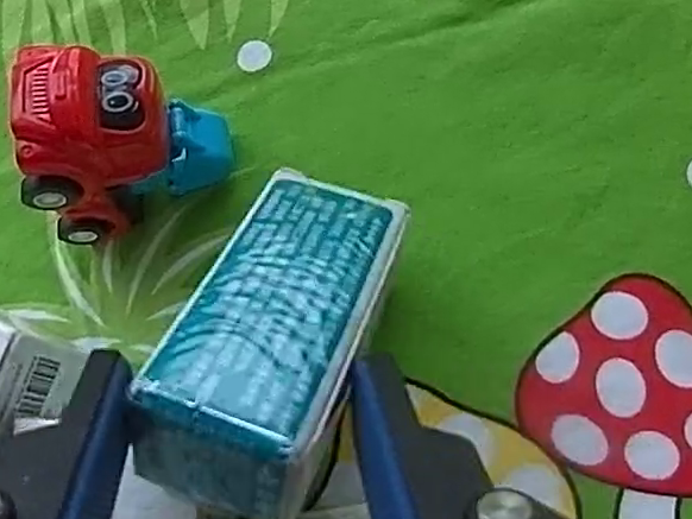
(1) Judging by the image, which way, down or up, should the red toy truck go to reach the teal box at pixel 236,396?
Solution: down
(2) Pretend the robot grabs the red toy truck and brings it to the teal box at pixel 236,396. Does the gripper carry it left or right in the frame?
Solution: right
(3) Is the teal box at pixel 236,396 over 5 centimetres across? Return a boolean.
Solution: false
